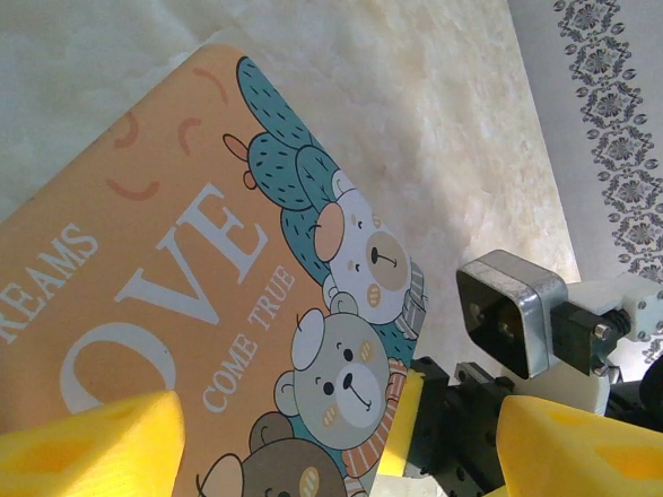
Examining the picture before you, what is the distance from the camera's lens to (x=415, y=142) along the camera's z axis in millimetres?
344

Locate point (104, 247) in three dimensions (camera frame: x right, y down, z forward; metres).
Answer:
(-0.051, 0.000, 0.100)

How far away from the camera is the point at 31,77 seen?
161 millimetres

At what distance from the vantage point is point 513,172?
48.2cm

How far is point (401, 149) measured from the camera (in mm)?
329

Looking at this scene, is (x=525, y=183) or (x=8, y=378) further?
(x=525, y=183)

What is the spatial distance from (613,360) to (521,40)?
49.1 centimetres

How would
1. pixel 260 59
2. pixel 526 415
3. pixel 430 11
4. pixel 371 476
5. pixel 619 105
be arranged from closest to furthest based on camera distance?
1. pixel 526 415
2. pixel 371 476
3. pixel 260 59
4. pixel 430 11
5. pixel 619 105

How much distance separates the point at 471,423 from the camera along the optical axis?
211mm

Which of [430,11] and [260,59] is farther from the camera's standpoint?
[430,11]

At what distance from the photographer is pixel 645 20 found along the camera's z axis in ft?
1.78

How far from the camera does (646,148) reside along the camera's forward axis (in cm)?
57.0

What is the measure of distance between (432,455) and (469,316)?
8.7 cm

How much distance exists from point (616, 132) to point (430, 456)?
1.813 feet

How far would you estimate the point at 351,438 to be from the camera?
142 mm

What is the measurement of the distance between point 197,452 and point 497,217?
38.7 centimetres

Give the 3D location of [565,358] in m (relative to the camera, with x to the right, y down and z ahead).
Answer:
(0.089, 0.042, 0.167)

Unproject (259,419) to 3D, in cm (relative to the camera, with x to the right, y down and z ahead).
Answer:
(-2.0, 4.6, 11.9)

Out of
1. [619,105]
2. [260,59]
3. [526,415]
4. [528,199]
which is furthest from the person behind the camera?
[619,105]

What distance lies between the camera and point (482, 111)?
0.45m

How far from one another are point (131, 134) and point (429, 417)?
0.19 metres

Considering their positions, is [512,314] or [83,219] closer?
[83,219]

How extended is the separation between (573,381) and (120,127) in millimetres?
180
